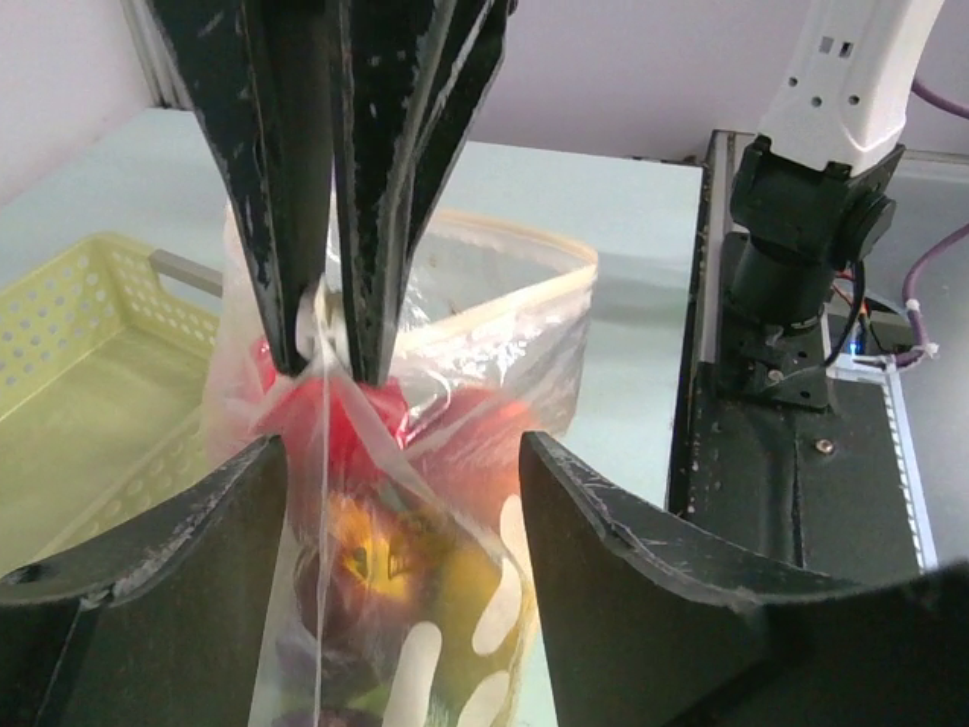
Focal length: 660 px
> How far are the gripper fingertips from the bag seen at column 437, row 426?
0.4 in
